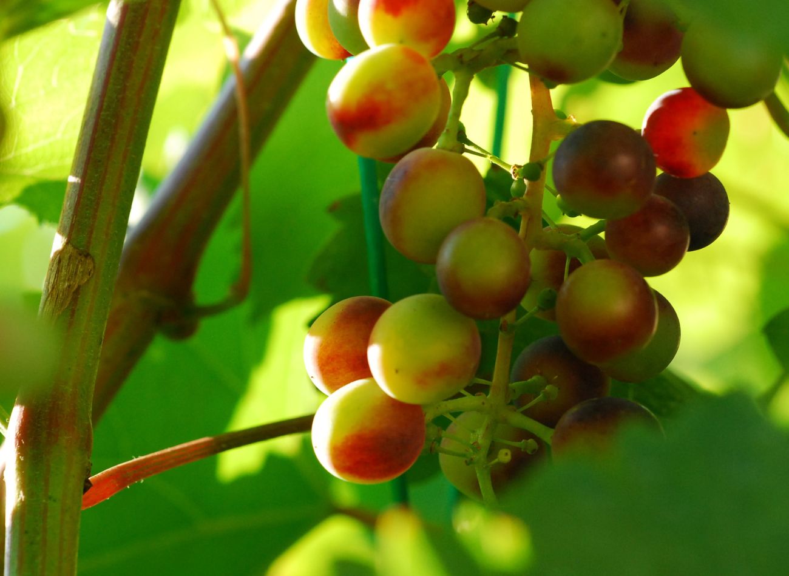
**Can you tell how far the brown vine branch at x=183, y=457 is from the camera, in millimetres?**
241

**distance from camera to the ripening grape at x=383, y=101, in millimetres?**
195

**camera to the grape at x=367, y=434 distance pls
Report lengths in millimetres.**
203

**What's the as-the-crow-flies distance from the brown vine branch at x=183, y=457 to the grape at x=367, y=434, in millimetres?**
51

**Estimate the distance between the camera and the dark purple grape at x=598, y=425. Report lengths in millimetres.**
199

**How long would a straight line from the ripening grape at x=383, y=101 to the dark purple grape at x=598, y=425 be, in millimetres?**
56

